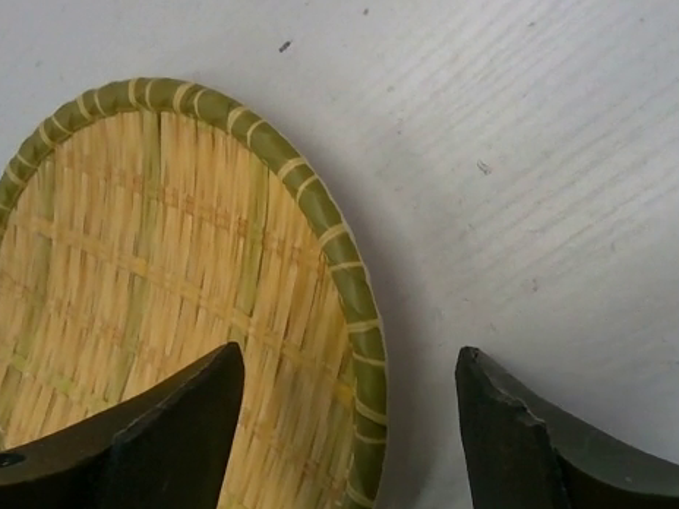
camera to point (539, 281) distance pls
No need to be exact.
Somewhere near 14 centimeters.

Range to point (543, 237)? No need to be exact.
About 14 centimeters from the camera.

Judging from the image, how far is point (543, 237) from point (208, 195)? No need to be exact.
~10 centimeters

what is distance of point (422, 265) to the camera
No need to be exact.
About 15 centimeters from the camera.

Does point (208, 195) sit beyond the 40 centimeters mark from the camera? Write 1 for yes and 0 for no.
0

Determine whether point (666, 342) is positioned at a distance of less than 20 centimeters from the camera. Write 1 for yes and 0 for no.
1

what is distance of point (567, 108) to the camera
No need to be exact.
Roughly 14 centimeters from the viewpoint.

